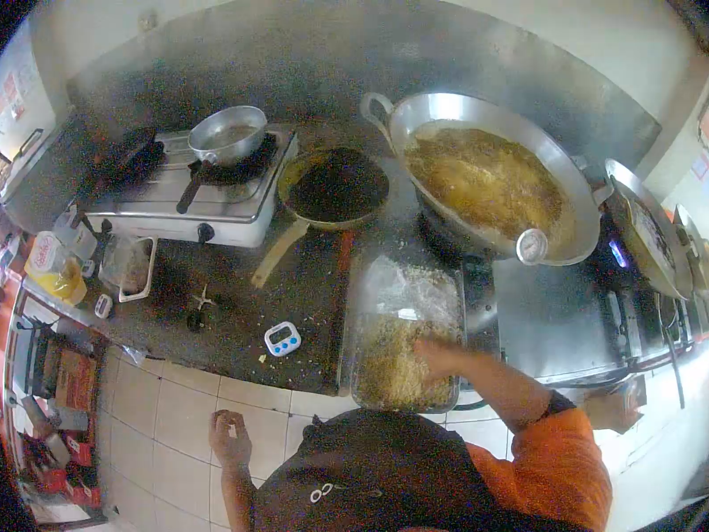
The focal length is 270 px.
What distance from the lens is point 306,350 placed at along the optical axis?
0.528 m

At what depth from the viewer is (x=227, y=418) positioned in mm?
381

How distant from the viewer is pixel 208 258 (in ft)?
1.844

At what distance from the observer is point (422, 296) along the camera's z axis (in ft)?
1.901

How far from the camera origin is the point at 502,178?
19.31 inches

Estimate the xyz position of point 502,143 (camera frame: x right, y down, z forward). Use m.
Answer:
(0.374, -0.313, 0.568)

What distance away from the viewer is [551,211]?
46.4cm

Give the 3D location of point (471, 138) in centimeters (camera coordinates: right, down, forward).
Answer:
(28.1, -30.8, 56.2)

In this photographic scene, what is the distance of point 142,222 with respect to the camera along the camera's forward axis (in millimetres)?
532

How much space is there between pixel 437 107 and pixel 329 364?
0.654 metres

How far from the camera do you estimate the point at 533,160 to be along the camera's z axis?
0.550 meters

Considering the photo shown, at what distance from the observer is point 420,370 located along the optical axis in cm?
49.2

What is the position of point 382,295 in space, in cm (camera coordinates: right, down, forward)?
(6.0, 6.3, 57.6)
